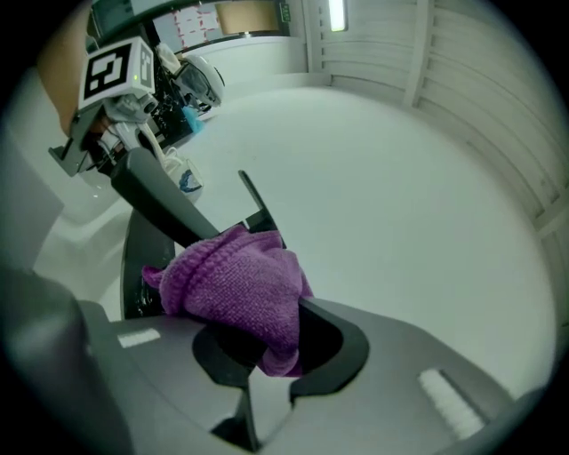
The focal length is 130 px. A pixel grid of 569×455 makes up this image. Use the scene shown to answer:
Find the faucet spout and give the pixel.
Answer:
[159,201]

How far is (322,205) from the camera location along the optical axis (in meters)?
0.238

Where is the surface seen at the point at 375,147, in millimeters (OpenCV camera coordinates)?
(280, -243, 336)

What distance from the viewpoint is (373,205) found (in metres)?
0.225

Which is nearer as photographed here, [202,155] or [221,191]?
[221,191]

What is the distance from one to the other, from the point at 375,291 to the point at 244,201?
0.895 feet

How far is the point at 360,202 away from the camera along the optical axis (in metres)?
0.233

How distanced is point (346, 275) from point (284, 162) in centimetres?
29.1

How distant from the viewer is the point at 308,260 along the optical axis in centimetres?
18.9

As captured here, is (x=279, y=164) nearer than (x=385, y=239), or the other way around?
(x=385, y=239)

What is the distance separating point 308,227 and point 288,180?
0.407ft

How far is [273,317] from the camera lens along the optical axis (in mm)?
70

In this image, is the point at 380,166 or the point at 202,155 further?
the point at 202,155

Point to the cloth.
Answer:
(235,290)

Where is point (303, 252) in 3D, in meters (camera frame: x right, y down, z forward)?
(0.027, 0.039, 0.196)

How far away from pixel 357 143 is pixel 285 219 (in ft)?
1.171

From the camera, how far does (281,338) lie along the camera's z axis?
6.7 cm

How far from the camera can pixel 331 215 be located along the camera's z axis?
0.737 feet

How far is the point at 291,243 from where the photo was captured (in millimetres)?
206
